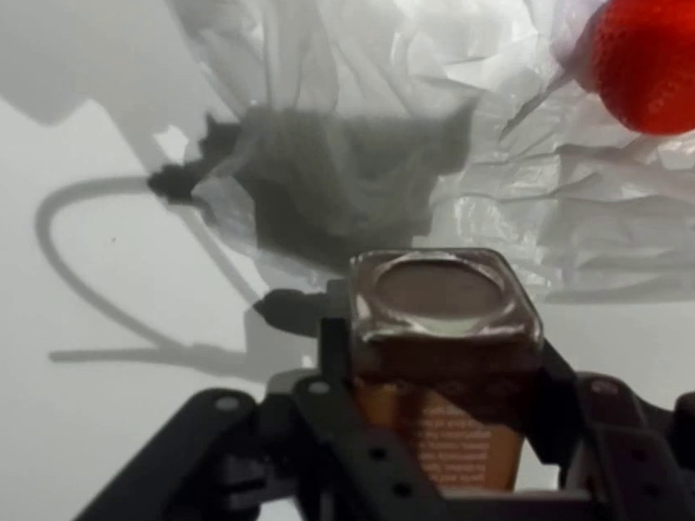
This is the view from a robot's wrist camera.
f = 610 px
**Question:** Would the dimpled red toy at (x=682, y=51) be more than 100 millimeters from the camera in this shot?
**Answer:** yes

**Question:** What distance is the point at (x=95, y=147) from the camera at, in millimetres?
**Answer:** 247 millimeters

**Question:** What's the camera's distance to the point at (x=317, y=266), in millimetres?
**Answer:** 258 millimeters

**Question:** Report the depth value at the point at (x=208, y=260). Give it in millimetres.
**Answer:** 267 millimeters

